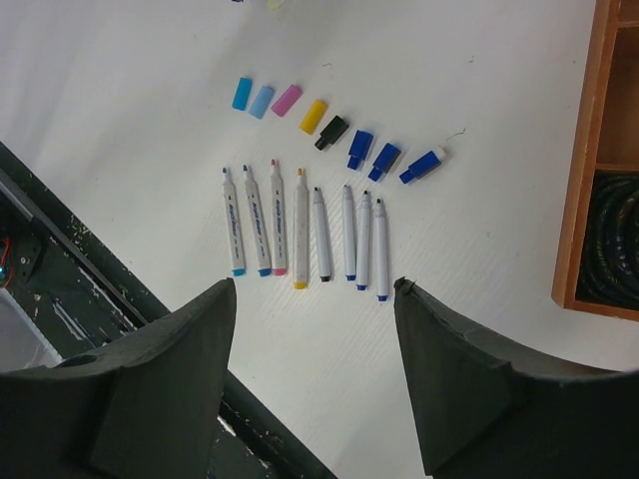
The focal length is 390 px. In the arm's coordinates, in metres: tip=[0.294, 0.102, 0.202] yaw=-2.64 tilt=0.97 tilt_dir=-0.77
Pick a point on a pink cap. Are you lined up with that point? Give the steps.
Pink cap: pixel (292, 95)
Where the gripper would land if lowered straight down: (408, 265)
Gap right in the picture ≈ -0.105 m
Gap up in the picture ≈ 0.158 m
Picture right, in the arm's axes = (cos(yaw), sin(yaw)) = (cos(-2.64), sin(-2.64)) = (-0.877, -0.481)
Picture up, in the arm's axes = (-sin(yaw), cos(yaw)) = (0.481, -0.877)
Move = gap right * picture right + gap up * picture up = -0.105 * (-0.877, -0.481) + 0.158 * (0.481, -0.877) = (0.168, -0.088) m
Goal = tip + move = (0.294, 0.102) + (0.168, -0.088) = (0.462, 0.014) m
Distance to move = sqrt(0.168^2 + (-0.088)^2) = 0.190 m
Lined up (within 0.02 m)? 0.190 >= 0.02, so no
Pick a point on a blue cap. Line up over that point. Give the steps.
Blue cap: pixel (243, 92)
Where the gripper would land if lowered straight down: (408, 265)
Gap right in the picture ≈ -0.160 m
Gap up in the picture ≈ 0.170 m
Picture right, in the arm's axes = (cos(yaw), sin(yaw)) = (cos(-2.64), sin(-2.64)) = (-0.877, -0.481)
Picture up, in the arm's axes = (-sin(yaw), cos(yaw)) = (0.481, -0.877)
Move = gap right * picture right + gap up * picture up = -0.160 * (-0.877, -0.481) + 0.170 * (0.481, -0.877) = (0.222, -0.072) m
Goal = tip + move = (0.294, 0.102) + (0.222, -0.072) = (0.516, 0.030) m
Distance to move = sqrt(0.222^2 + (-0.072)^2) = 0.233 m
Lined up to begin with (within 0.02 m)? 0.233 >= 0.02, so no
